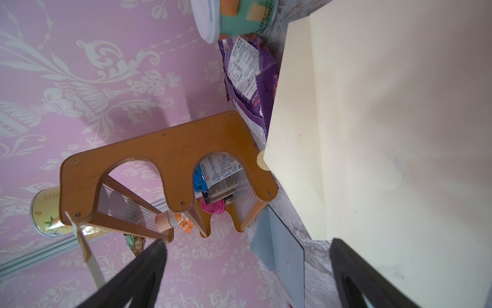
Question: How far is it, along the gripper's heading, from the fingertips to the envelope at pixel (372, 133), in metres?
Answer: About 0.053 m.

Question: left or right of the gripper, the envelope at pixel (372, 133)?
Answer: Confirmed: right.

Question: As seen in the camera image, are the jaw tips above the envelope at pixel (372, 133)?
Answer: No.

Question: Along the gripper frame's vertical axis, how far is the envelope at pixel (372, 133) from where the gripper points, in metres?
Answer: Move the gripper 0.044 m up.

